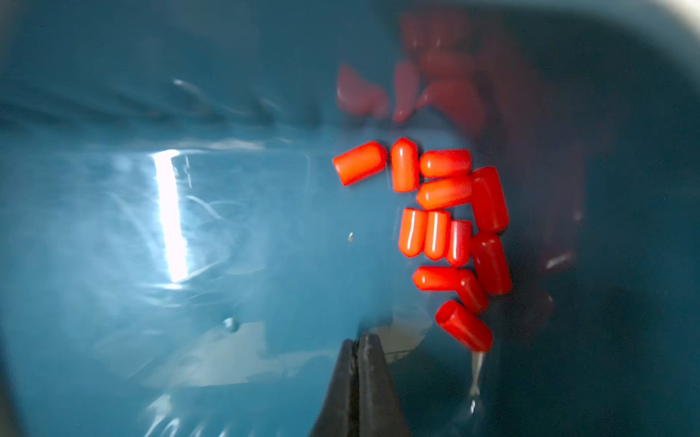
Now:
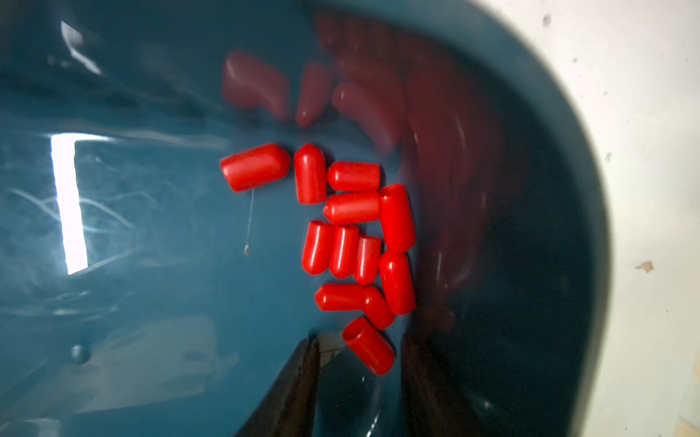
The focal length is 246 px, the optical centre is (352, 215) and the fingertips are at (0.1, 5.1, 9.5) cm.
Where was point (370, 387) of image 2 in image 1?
[468, 366]
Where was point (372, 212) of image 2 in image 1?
[464, 195]
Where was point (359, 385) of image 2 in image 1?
[452, 363]
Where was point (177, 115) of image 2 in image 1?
[283, 126]
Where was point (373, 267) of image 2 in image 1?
[465, 249]
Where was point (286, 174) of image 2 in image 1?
[384, 167]
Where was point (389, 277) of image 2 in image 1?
[483, 258]
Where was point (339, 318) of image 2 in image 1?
[433, 299]
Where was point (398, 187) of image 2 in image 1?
[489, 169]
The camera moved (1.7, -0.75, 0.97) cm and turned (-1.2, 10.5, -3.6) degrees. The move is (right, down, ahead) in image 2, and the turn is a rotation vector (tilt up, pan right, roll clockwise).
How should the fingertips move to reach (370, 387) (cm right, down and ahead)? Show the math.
In image 1: (468, 366)
Lens distortion: small
Without the rotation = (468, 366) rotated by (1.2, -10.5, 3.6) degrees = (407, 355)
Parallax in x = 407 - 370 = 37 px
Pixels from centre = 407 - 352 = 55 px
Depth = (focal length × move right - pixels from centre × move ahead) / parallax = (246 × 1.7 - 55 × 0.97) / 37 = (418.2 - 53.35) / 37 = 364.85 / 37 = 9.9 cm
Right of the camera ≈ 0.7 cm
Down from the camera ≈ 6.5 cm
Offset = (right, down, depth) - fingertips = (0.7, 6.5, 9.9) - (0.1, 5.1, 9.5) = (0.6, 1.4, 0.4) cm
Between the fingers? maybe
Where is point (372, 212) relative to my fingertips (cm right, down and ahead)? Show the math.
In image 1: (464, 195)
Lens distortion: small
Without the rotation = (464, 195) rotated by (1.2, -10.5, 3.6) degrees = (414, 196)
Parallax in x = 414 - 372 = 42 px
Pixels from centre = 414 - 352 = 62 px
Depth = (focal length × move right - pixels from centre × move ahead) / parallax = (246 × 1.7 - 62 × 0.97) / 42 = (418.2 - 60.14) / 42 = 358.06 / 42 = 8.5 cm
Right of the camera = (x - centre x) × depth / focal length = (372 - 352) × 8.5 / 246 = 0.7 cm
Down from the camera = (y - centre y) × depth / focal length = (212 - 215) × 8.5 / 246 = -0.1 cm
Offset = (right, down, depth) - fingertips = (0.7, -0.1, 8.5) - (0.1, 5.1, 9.5) = (0.6, -5.2, -1.0) cm
Between the fingers? no
